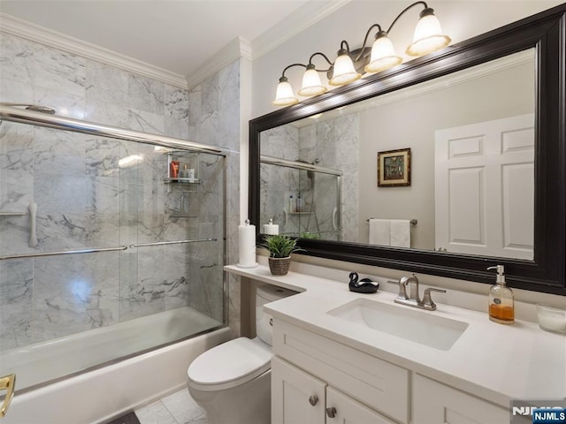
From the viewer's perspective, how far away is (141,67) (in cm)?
243

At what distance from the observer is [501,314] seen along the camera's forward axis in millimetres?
941

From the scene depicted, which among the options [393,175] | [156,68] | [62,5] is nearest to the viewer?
[393,175]

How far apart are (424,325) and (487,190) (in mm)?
582

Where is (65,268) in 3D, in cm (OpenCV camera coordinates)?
(-163, 42, 206)

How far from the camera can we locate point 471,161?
1102mm

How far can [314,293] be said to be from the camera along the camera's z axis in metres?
1.31

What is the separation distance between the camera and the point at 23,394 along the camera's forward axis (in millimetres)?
1355

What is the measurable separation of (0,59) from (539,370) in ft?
10.3

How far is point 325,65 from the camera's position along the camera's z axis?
5.46 feet

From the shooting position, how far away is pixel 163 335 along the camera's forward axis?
2133 millimetres

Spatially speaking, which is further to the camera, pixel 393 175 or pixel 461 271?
pixel 393 175

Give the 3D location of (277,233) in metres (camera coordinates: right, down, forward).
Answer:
(-0.04, 0.16, 1.96)

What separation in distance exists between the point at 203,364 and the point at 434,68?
1786 mm

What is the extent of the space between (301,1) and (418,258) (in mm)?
1641

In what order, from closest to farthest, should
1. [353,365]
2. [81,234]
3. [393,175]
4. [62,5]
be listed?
[353,365] → [393,175] → [62,5] → [81,234]

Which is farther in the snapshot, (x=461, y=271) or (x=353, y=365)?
(x=461, y=271)

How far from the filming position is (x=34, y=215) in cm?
191

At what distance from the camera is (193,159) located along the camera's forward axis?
2.30m

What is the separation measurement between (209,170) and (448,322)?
6.50 feet

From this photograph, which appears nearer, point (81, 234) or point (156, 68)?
point (81, 234)

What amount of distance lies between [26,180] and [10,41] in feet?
3.15

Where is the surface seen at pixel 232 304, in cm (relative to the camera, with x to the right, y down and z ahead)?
(-40, 74, 218)
